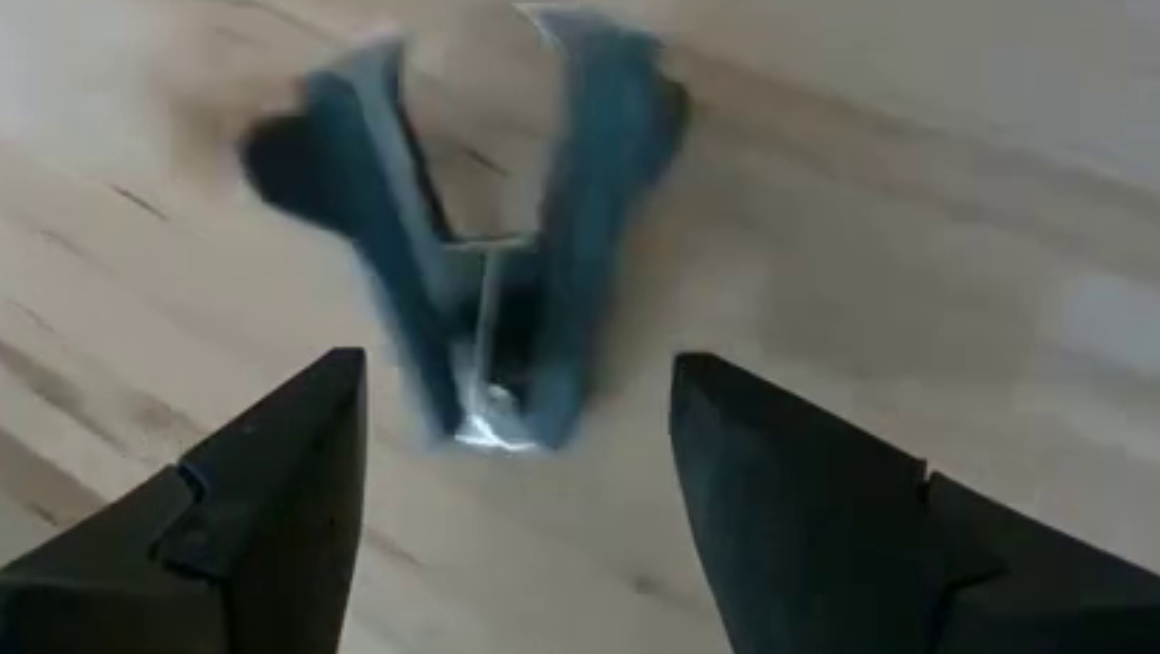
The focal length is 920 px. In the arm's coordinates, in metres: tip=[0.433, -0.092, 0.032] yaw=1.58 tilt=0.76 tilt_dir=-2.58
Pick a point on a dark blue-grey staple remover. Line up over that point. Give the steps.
Dark blue-grey staple remover: at (589, 206)
Spot straight below the gripper: (575, 419)
Offset right in the image: about 0.005 m
Offset up in the image: about 0.027 m
Image right, in the arm's axes = (cos(yaw), sin(yaw)) = (cos(1.58), sin(1.58)) = (-0.009, 1.000)
Image up, in the arm's axes = (-sin(yaw), cos(yaw)) = (-1.000, -0.009)
Move = offset right * image right + offset up * image up = 0.005 * (-0.009, 1.000) + 0.027 * (-1.000, -0.009) = (-0.027, 0.005) m
Target = tip + move = (0.433, -0.092) + (-0.027, 0.005) = (0.406, -0.087) m
Length of the move = sqrt((-0.027)^2 + 0.005^2) = 0.027 m
Lined up to begin with (within 0.02 m)? 0.027 >= 0.02, so no
